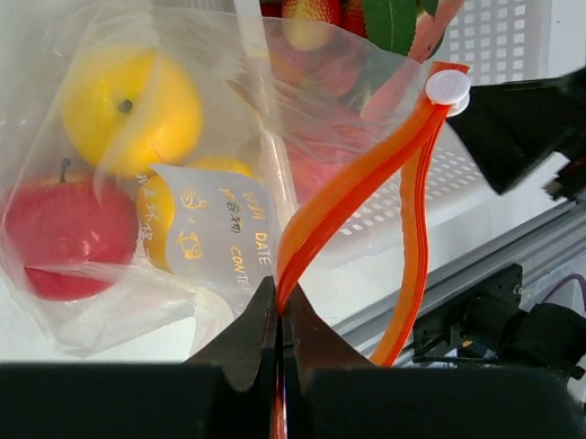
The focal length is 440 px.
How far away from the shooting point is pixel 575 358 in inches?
17.18

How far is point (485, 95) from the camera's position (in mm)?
252

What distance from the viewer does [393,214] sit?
1.094 ft

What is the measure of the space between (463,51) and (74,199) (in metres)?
0.34

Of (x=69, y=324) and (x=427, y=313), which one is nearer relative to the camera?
(x=69, y=324)

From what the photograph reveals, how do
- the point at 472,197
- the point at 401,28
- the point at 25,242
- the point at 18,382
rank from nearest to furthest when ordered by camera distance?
the point at 18,382
the point at 25,242
the point at 401,28
the point at 472,197

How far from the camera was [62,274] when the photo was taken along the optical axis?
0.811 ft

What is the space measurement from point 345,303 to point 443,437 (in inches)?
17.10

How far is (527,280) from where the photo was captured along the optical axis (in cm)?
62.9

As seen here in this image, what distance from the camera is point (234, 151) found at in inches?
10.74

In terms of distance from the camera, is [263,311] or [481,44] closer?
[263,311]

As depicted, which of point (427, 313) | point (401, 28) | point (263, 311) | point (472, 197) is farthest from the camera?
point (427, 313)

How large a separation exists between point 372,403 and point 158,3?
12.78 inches

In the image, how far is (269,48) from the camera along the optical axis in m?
0.26

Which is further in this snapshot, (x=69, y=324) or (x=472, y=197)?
(x=472, y=197)

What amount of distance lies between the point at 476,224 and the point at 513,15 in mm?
253

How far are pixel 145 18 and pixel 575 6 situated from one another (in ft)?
1.68

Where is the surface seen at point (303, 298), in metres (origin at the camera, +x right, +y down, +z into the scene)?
(0.003, 0.022, 0.122)

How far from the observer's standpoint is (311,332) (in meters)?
0.10

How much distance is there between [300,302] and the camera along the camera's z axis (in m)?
0.12

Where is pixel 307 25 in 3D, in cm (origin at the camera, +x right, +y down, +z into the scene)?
(0.8, -11.3, 25.7)

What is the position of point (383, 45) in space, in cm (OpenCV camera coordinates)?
(5.3, -10.2, 26.0)

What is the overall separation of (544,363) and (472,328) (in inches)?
4.07
